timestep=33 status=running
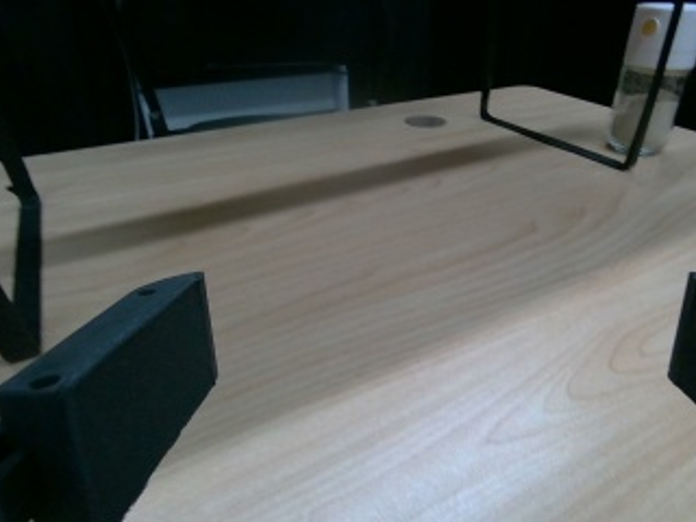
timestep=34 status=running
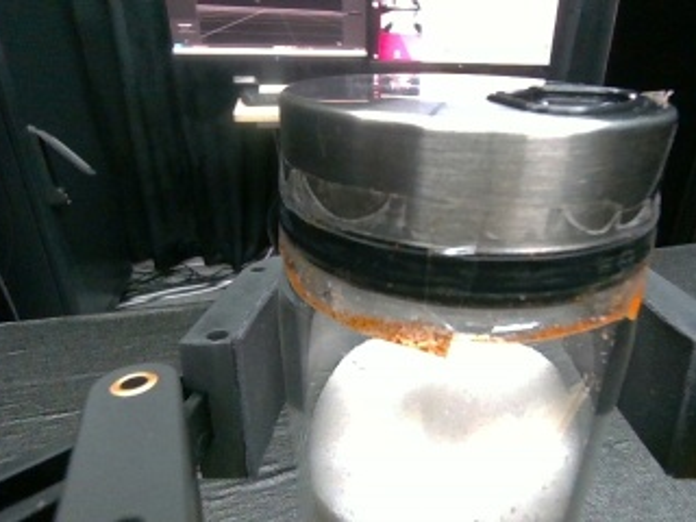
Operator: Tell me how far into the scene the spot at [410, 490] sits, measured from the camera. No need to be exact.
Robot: 73 millimeters.
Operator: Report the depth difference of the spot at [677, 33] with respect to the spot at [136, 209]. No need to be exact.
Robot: -892 millimeters.
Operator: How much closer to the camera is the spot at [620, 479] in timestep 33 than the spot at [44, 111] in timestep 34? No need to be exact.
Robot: 1227 millimeters.
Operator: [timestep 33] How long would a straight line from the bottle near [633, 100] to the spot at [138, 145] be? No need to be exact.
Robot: 378 millimeters.
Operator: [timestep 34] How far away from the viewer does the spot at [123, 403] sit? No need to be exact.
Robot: 69 millimeters.
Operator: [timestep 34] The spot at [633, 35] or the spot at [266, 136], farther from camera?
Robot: The spot at [266, 136].
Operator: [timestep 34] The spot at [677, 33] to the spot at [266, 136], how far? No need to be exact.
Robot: 1417 millimeters.
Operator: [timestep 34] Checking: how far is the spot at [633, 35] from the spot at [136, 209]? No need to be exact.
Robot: 1848 millimeters.
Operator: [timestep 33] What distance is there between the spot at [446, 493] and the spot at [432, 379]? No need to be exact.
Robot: 42 millimeters.
